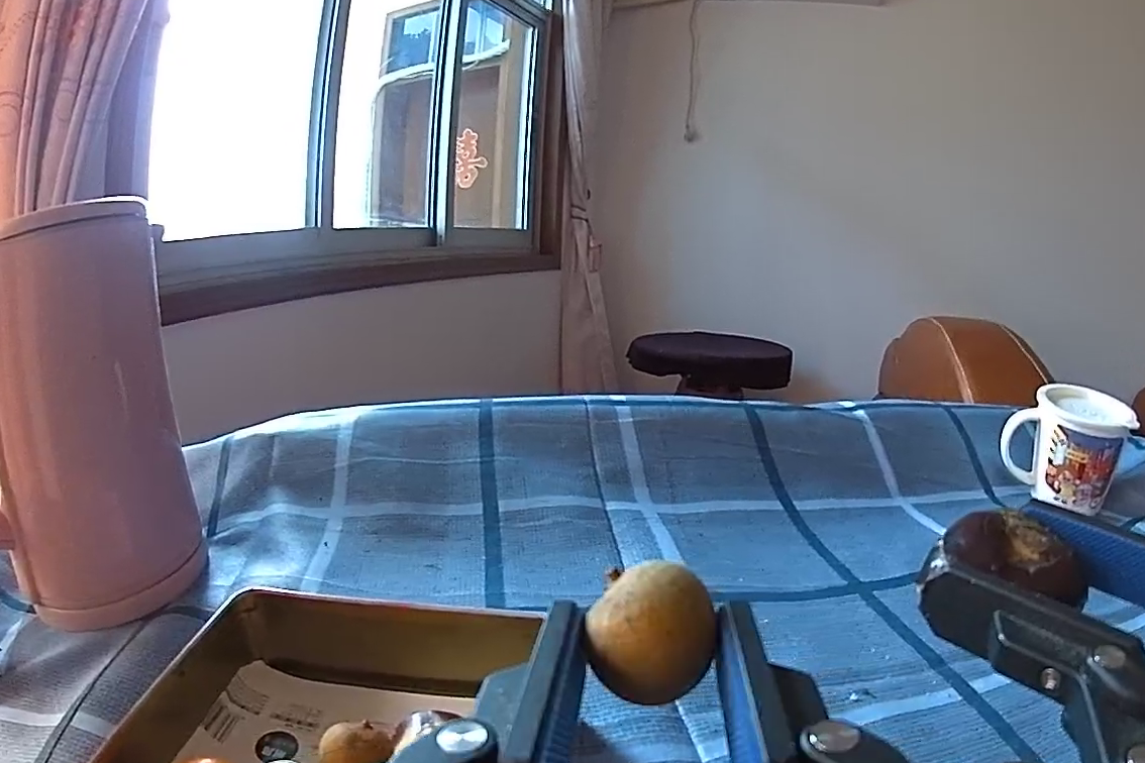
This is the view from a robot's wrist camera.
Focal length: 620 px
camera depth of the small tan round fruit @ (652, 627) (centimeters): 10.7
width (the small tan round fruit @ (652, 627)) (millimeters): 26
